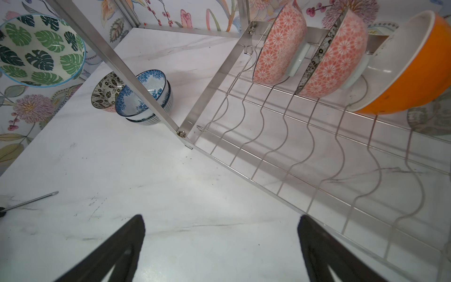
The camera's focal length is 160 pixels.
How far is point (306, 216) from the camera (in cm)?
9.0
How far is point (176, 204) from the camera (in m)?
0.283
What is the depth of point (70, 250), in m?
0.297
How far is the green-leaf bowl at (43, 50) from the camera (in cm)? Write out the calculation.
Actual size ≈ 11.7 cm
Edge pixels: (42, 14), (42, 87)
Size in pixels = 87 − 14 = 73 px
Depth = focal length × actual size ÷ size in pixels = 160 × 11.7 ÷ 73 = 25.6 cm
